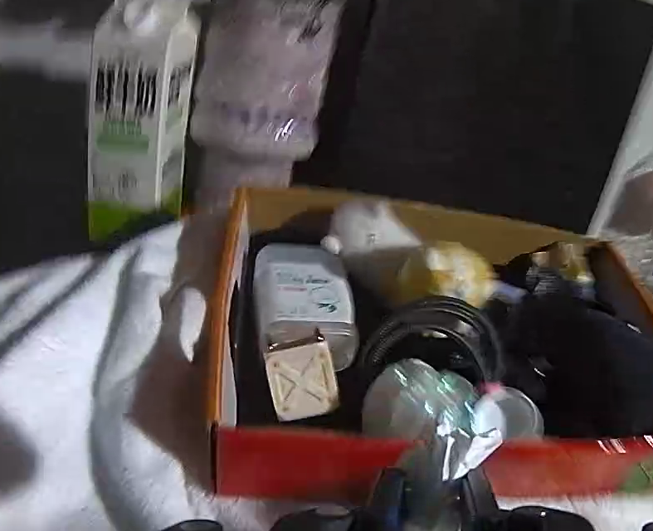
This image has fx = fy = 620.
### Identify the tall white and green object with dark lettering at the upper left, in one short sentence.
It is a carton, which looks like a milk or drink carton.

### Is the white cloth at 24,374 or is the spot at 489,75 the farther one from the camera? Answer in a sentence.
The spot at 489,75 lies farther out.

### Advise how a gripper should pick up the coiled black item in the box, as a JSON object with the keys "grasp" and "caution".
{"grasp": "Pinch the upper part of the coil from above, closing across the bundled strands.", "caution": "Lift slowly, since the coil may unwind or snag on the items around it."}

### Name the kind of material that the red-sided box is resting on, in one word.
Cloth

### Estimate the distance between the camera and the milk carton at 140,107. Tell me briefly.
Around 0.478 m.

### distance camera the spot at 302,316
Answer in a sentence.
The spot at 302,316 sits about 0.383 m away.

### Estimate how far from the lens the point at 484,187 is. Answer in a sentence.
That's 0.545 m.

